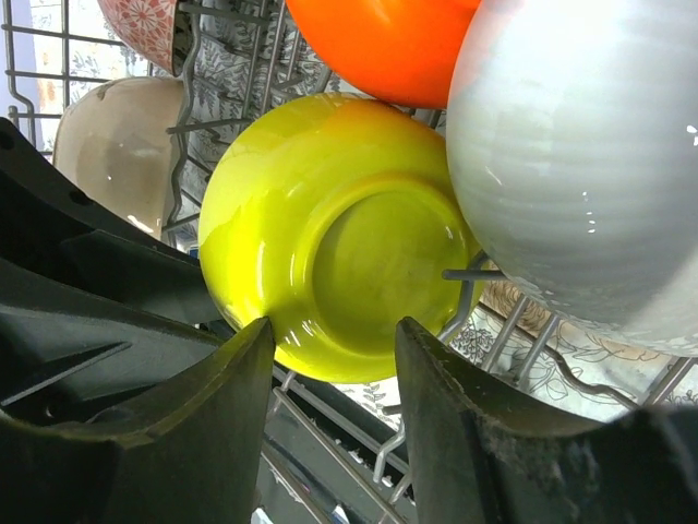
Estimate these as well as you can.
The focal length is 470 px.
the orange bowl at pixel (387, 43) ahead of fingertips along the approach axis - 5.3 centimetres
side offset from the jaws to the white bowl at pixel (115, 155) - 11.7 centimetres to the left
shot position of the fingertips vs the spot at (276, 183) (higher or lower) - lower
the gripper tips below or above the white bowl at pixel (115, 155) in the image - below
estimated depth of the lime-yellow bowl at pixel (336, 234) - 14.2 centimetres
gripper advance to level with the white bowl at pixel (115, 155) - 12.5 centimetres
